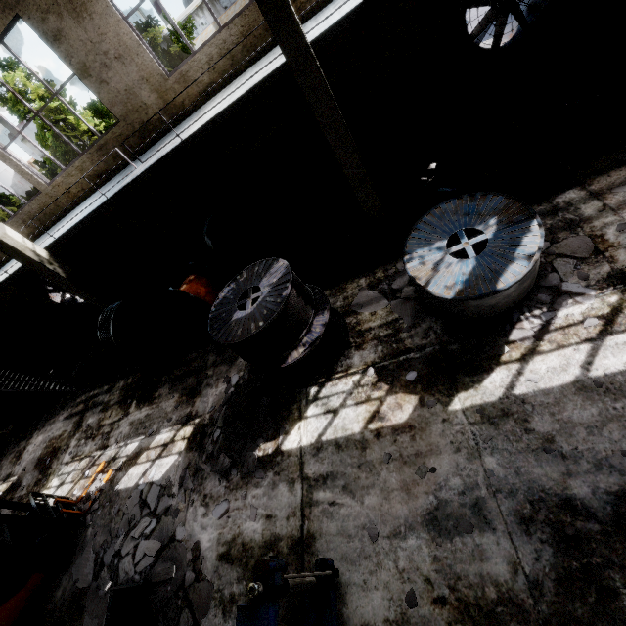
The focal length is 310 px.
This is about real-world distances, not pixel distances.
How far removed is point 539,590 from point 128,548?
6.95 m

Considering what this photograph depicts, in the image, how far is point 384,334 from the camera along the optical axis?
6.27m

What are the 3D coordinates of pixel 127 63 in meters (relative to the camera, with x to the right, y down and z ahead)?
(-4.75, -6.40, 8.02)

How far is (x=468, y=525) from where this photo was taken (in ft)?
13.0

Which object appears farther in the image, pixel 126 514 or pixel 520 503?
pixel 126 514

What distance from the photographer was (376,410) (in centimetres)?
547

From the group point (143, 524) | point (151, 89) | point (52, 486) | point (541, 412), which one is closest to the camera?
point (541, 412)

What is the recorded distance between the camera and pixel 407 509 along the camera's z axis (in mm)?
4410

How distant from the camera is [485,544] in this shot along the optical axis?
3797 millimetres

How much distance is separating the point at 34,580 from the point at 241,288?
792 centimetres

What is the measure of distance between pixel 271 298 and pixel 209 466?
3895 mm

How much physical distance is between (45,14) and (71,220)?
4818 mm

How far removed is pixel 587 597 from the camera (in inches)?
126

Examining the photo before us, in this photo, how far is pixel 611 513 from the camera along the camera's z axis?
342cm

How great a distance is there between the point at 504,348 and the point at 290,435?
4.05 m

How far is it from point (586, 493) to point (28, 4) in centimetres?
1375

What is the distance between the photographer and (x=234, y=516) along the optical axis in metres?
5.71

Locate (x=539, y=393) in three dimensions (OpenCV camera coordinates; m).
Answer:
(3.17, 1.13, 4.38)

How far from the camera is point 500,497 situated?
3971mm

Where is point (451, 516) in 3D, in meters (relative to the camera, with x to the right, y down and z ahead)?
(1.82, 2.68, 4.11)

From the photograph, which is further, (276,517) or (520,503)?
(276,517)

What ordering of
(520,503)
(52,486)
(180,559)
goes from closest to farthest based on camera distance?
(520,503)
(180,559)
(52,486)
